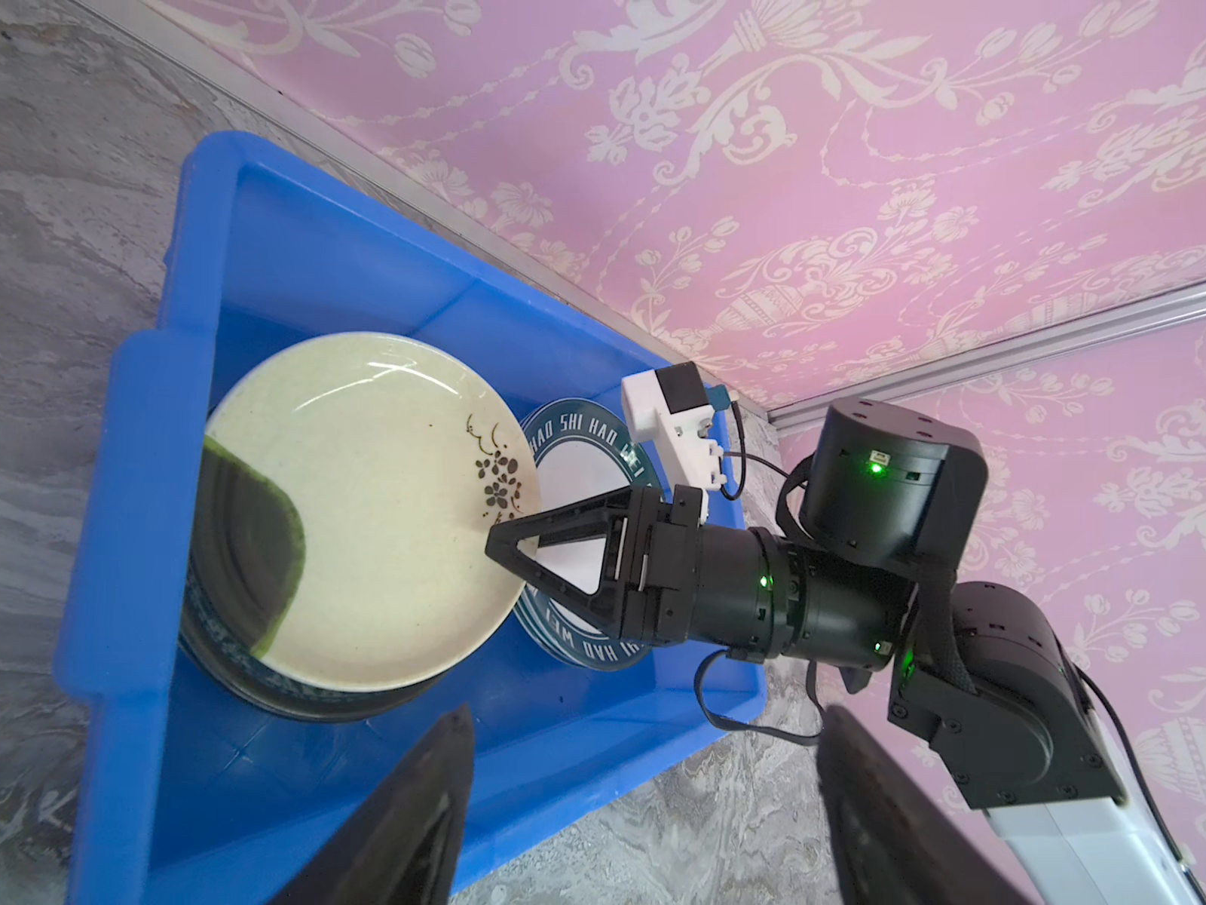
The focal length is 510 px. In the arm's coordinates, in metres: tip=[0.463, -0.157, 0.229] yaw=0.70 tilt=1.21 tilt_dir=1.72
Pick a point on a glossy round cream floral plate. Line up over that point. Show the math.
Glossy round cream floral plate: at (366, 510)
Where the gripper would land: (219, 728)
Gap right in the image: about 0.022 m
Gap up in the image: about 0.086 m
Image right, in the arm's axes = (cos(yaw), sin(yaw)) = (cos(0.70), sin(0.70)) = (0.765, 0.644)
Image up, in the arm's axes = (-sin(yaw), cos(yaw)) = (-0.644, 0.765)
Move = gap right * image right + gap up * image up = 0.022 * (0.765, 0.644) + 0.086 * (-0.644, 0.765) = (-0.039, 0.080) m
Target = tip + move = (0.463, -0.157) + (-0.039, 0.080) = (0.424, -0.077) m
Length of the move = sqrt((-0.039)^2 + 0.080^2) = 0.089 m
Already lined up (within 0.02 m)? 0.089 >= 0.02, so no
